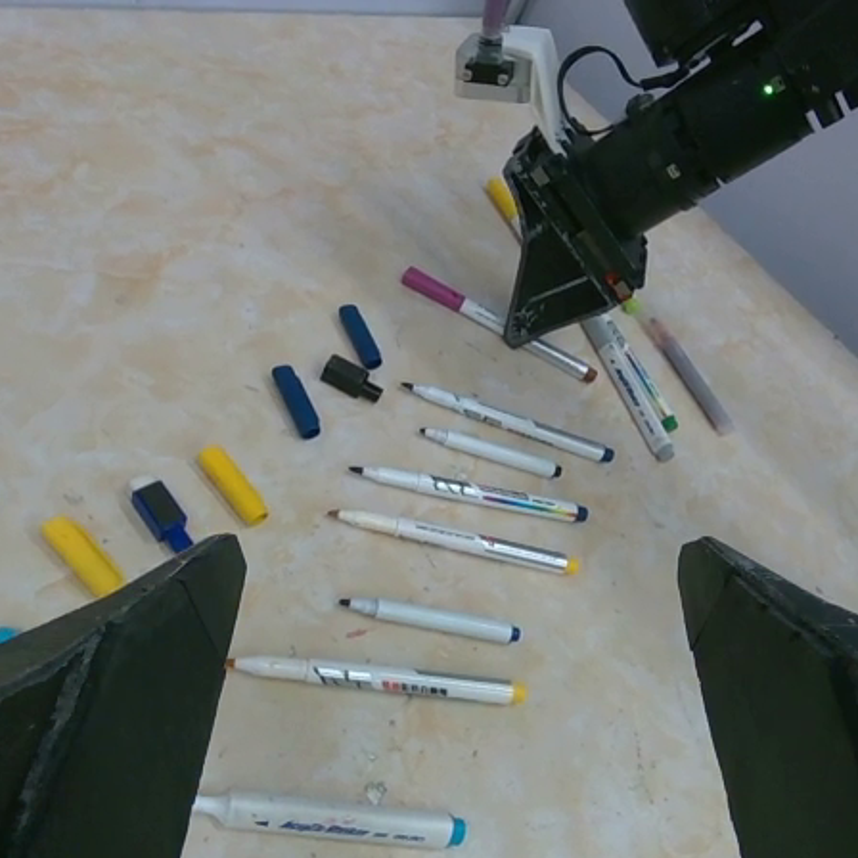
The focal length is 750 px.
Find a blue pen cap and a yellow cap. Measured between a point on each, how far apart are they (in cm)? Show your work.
Blue pen cap: at (353, 320), depth ≈ 43.4 cm
Yellow cap: at (221, 468), depth ≈ 34.4 cm
Gap across the image ≈ 9.7 cm
Depth gap = 43.4 - 34.4 = 9.0 cm
Straight-line distance = √(gap across the image² + depth gap²) = √(9.7² + 9.0²) = 13.2 cm
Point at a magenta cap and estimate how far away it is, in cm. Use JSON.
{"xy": [420, 282], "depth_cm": 48.2}
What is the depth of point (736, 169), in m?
0.370
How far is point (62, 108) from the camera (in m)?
0.455
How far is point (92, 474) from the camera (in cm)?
32.8
